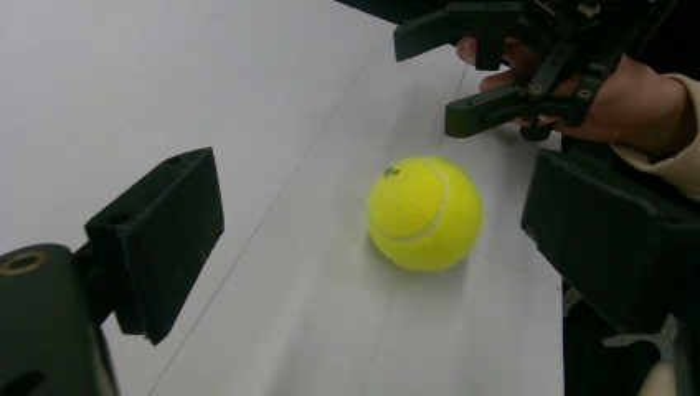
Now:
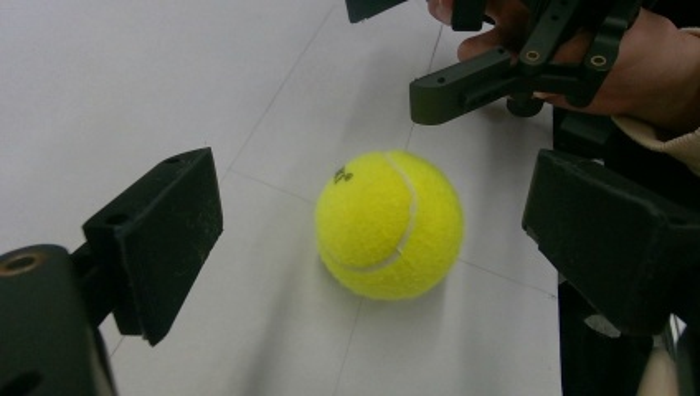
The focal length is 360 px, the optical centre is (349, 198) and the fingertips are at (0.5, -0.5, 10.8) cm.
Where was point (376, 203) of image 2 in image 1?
[418, 189]
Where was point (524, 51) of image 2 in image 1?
[530, 86]
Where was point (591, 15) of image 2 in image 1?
[583, 59]
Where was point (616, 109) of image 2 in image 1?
[612, 137]
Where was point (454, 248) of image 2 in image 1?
[476, 228]
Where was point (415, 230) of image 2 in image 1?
[446, 210]
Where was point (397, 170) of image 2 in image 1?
[433, 168]
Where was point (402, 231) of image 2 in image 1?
[437, 210]
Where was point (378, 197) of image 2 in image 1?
[420, 185]
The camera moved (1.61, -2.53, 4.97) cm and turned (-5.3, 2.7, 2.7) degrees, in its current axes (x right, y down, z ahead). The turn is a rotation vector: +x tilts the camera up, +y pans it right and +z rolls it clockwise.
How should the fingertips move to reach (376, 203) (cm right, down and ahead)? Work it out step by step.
Same point in image 1: (418, 189)
Lens distortion: small
Corrected for the turn = (418, 189) rotated by (5.3, -2.7, -2.7) degrees = (400, 153)
Shift in y = 153 - 203 = -50 px
Pixels from centre = 153 - 198 = -45 px
Depth = (focal length * move down - pixels from centre * move ahead) / shift = (360 * (-2.53) - (-45) * 4.97) / (-50) = (-910.8 - (-223.65)) / (-50) = -687.15 / (-50) = 13.7 cm
Right of the camera = (x - centre x) * depth / focal length = (376 - 349) * 13.7 / 360 = 1.0 cm
Down from the camera = (y - centre y) * depth / focal length = (203 - 198) * 13.7 / 360 = 0.2 cm
From the fingertips = (right, down, depth) - fingertips = (1.0, 0.2, 13.7) - (0.5, -0.5, 10.8) = (0.5, 0.7, 2.9) cm
Is that point where the fingertips would close? no
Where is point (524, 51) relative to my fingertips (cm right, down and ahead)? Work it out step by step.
Same point in image 1: (530, 86)
Lens distortion: small
Corrected for the turn = (530, 86) rotated by (5.3, -2.7, -2.7) degrees = (509, 43)
Shift in x = 509 - 524 = -15 px
Pixels from centre = 509 - 349 = 160 px
Depth = (focal length * move right - pixels from centre * move ahead) / shift = (360 * 1.61 - 160 * 4.97) / (-15) = (579.6 - 795.2) / (-15) = -215.6 / (-15) = 14.4 cm
Right of the camera = (x - centre x) * depth / focal length = (524 - 349) * 14.4 / 360 = 7.0 cm
Down from the camera = (y - centre y) * depth / focal length = (51 - 198) * 14.4 / 360 = -5.9 cm
From the fingertips = (right, down, depth) - fingertips = (7.0, -5.9, 14.4) - (0.5, -0.5, 10.8) = (6.5, -5.4, 3.6) cm
Is that point where the fingertips would close? no
